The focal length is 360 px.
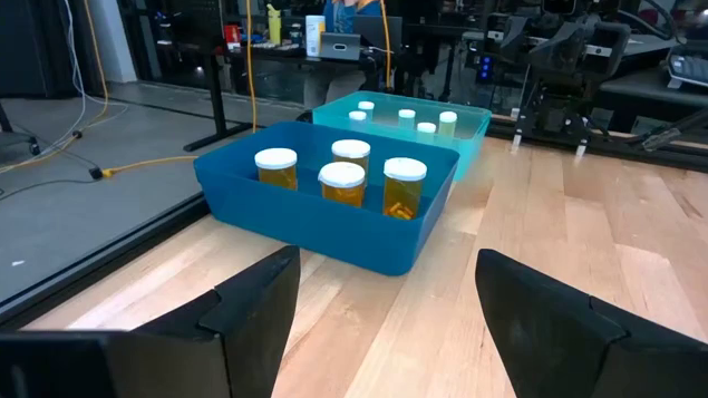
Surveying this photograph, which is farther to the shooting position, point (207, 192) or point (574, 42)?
point (574, 42)

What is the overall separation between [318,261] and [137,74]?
4.632 metres

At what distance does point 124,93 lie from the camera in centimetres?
393.1

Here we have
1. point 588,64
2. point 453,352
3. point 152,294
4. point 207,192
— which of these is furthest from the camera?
point 588,64

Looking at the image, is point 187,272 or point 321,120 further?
point 321,120

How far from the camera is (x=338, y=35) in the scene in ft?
6.490

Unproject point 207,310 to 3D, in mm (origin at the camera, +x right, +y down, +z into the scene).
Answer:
(-27, 21, 67)

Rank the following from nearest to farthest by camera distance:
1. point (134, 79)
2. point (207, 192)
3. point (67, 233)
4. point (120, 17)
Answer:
point (207, 192)
point (67, 233)
point (120, 17)
point (134, 79)

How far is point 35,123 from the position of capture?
3.020 metres

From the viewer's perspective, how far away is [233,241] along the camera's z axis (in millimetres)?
376

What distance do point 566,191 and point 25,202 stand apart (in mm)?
2523

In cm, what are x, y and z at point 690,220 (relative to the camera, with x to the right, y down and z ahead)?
(42.9, 2.7, 45.2)

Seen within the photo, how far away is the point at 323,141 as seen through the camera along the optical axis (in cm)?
50.6

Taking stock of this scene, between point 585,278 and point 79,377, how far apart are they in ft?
1.318

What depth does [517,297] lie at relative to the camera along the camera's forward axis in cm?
8.0

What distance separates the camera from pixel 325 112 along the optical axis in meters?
0.598

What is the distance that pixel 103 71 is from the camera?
3.837 metres

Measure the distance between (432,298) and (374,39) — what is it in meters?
2.197

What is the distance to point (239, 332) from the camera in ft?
0.220

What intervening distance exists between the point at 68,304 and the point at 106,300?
0.092ft

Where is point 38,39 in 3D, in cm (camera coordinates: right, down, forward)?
(-283.3, -143.1, 324.7)

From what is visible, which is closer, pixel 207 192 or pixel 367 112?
pixel 207 192

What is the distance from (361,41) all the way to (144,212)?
1555 mm
